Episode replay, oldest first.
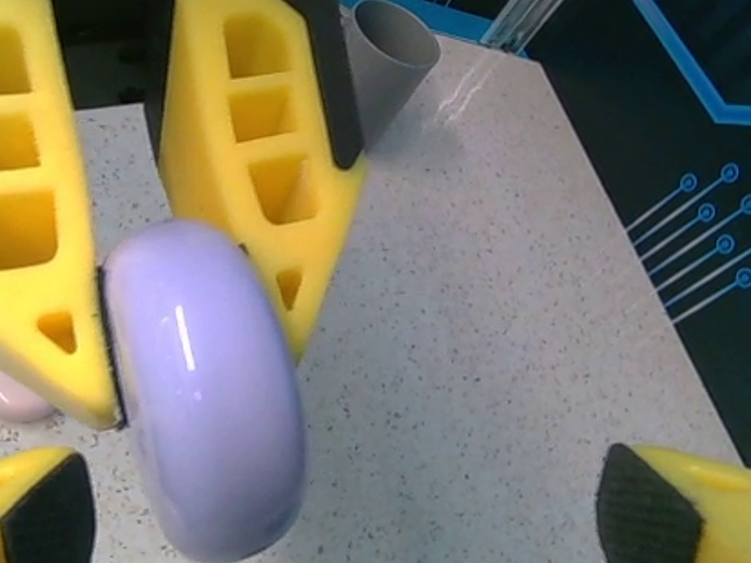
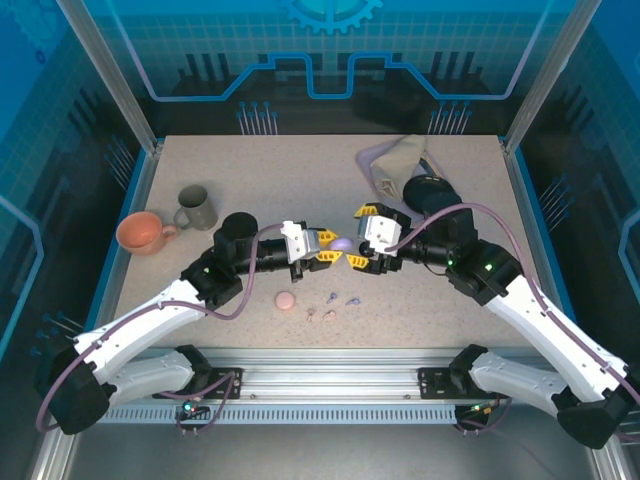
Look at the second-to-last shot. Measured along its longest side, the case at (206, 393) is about 4.5 centimetres.
